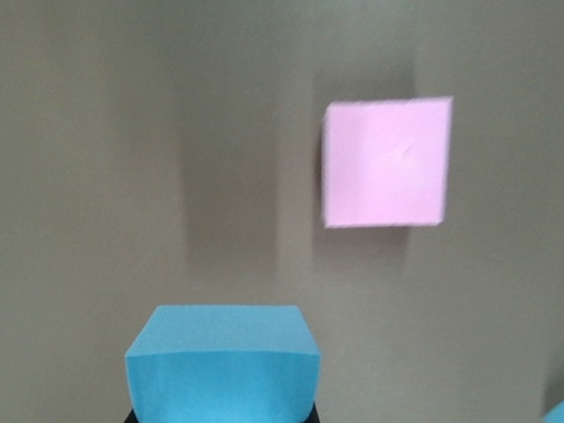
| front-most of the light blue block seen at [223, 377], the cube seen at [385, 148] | light blue block |
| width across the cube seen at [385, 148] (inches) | 2.5 |
